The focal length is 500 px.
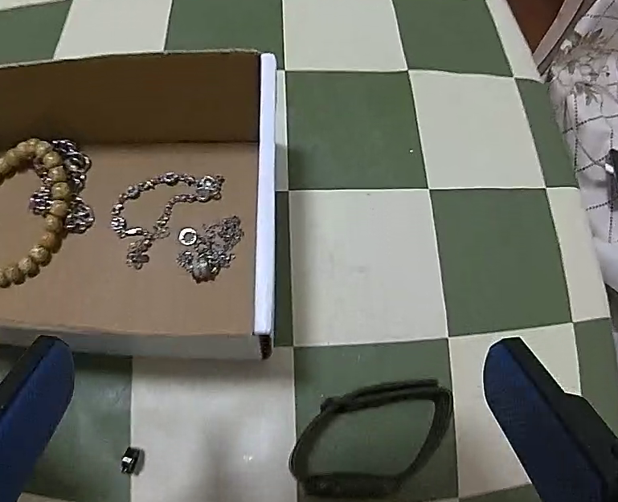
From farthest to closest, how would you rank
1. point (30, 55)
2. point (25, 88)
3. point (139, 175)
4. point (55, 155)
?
point (30, 55)
point (139, 175)
point (55, 155)
point (25, 88)

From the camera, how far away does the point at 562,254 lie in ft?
0.840

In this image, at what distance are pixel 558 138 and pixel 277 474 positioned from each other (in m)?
0.253

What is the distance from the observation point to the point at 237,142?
0.860ft

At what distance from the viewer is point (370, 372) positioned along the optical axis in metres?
0.229

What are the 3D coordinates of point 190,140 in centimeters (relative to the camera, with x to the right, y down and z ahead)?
(-6.4, -5.9, 26.0)

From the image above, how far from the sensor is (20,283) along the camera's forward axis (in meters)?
0.227

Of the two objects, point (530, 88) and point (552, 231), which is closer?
point (552, 231)

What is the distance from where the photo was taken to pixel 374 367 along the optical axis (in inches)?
9.06

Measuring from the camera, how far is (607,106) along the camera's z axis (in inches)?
23.58

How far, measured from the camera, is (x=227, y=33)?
0.290 m

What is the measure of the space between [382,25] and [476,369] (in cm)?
22.1

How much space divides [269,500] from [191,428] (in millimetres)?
49

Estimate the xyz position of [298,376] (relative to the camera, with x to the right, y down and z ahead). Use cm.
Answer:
(-0.4, 5.9, 22.7)

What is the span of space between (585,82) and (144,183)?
24.92 inches

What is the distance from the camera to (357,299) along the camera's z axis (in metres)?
0.241

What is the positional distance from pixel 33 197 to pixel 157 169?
7.2 cm

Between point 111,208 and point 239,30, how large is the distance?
0.141m

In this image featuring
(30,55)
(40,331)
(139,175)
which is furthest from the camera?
(30,55)

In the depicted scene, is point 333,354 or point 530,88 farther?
point 530,88

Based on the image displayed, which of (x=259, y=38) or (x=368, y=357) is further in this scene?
(x=259, y=38)

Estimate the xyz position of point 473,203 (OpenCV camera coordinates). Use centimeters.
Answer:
(9.1, -2.5, 26.2)

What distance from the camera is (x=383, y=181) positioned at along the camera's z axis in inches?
10.33
